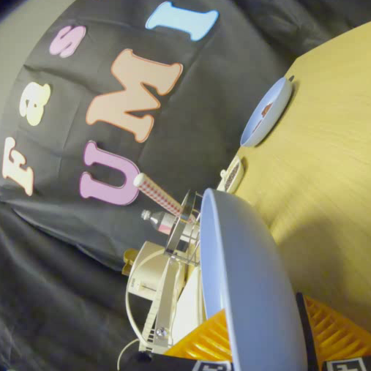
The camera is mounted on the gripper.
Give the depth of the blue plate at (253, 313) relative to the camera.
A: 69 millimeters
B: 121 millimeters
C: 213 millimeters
A
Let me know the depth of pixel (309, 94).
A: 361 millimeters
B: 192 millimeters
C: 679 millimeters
A
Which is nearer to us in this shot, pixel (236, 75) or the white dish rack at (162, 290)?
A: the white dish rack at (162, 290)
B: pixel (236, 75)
A
